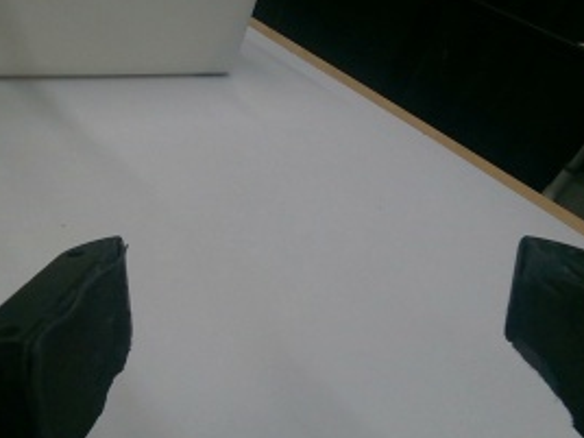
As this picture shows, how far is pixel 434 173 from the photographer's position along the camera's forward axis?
43.2cm

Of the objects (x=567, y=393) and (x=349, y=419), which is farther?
(x=349, y=419)

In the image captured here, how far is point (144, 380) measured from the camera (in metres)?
0.177

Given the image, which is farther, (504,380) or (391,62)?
(391,62)

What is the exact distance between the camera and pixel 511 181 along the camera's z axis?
0.534m

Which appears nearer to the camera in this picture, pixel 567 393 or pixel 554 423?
pixel 567 393

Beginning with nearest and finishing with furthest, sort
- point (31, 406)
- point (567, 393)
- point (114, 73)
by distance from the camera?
point (31, 406) → point (567, 393) → point (114, 73)

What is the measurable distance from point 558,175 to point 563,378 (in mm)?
1792

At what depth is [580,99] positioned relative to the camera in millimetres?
1609

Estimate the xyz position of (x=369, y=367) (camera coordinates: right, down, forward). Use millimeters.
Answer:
(36, 69, 221)

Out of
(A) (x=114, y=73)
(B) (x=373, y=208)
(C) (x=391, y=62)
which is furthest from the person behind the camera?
(C) (x=391, y=62)

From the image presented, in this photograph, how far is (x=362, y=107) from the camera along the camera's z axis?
1.679ft

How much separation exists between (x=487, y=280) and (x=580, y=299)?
254 mm

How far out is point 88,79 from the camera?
13.97 inches

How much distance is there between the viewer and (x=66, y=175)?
0.845 ft

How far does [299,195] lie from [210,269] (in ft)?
0.350

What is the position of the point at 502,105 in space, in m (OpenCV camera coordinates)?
(0.777, -0.419, 1.787)

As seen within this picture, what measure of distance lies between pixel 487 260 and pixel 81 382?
0.314m

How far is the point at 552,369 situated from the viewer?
0.086 m

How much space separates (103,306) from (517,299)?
79 millimetres

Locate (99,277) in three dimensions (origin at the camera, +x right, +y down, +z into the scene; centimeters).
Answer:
(-3.3, 1.0, 7.9)

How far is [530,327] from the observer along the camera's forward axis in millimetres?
92

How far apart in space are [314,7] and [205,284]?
152.9 centimetres
